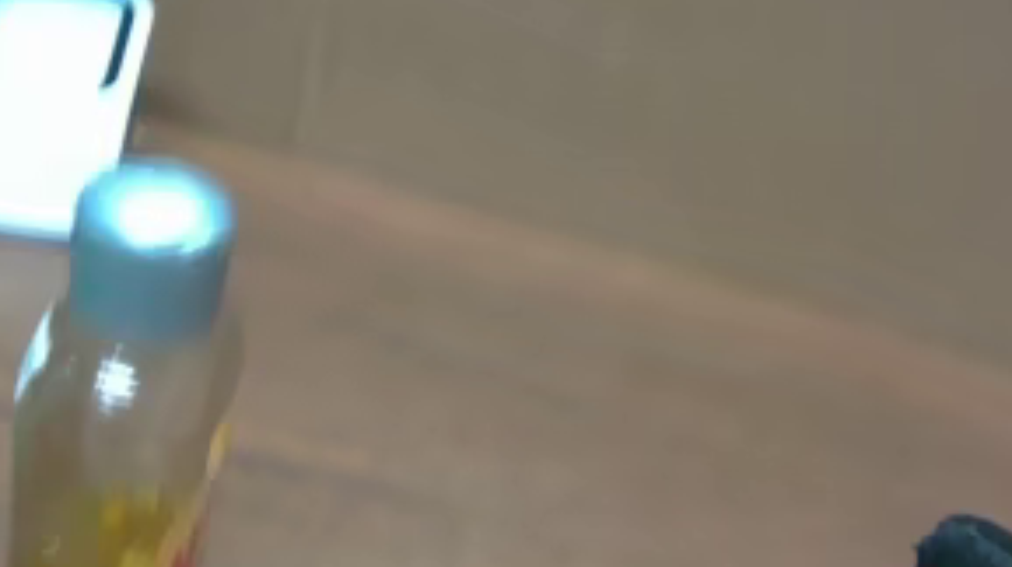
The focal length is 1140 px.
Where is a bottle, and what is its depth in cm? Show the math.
Pixel: (134, 351)
Edge pixels: (17, 464), (207, 494)
Size in pixels = sqrt((207 - 17)**2 + (494 - 464)**2) = 192 px
Physical size ~ 3.9 cm
Depth = focal length * physical size / size in pixels = 1140 * 3.9 / 192 = 23.2 cm
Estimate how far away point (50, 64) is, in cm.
52.2
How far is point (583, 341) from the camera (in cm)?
52.8
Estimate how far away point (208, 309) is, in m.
0.220
